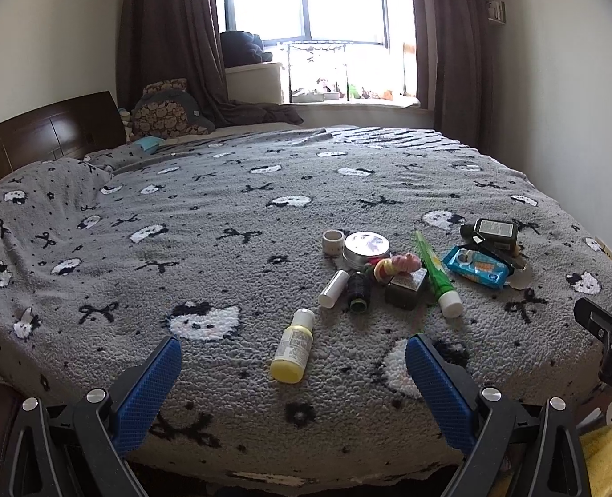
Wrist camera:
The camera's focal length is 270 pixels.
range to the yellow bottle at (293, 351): 0.237 meters.
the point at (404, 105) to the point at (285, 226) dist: 1.658 meters.
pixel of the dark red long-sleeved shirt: Not found.
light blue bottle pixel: Light blue bottle not found.
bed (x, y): (117, 250)
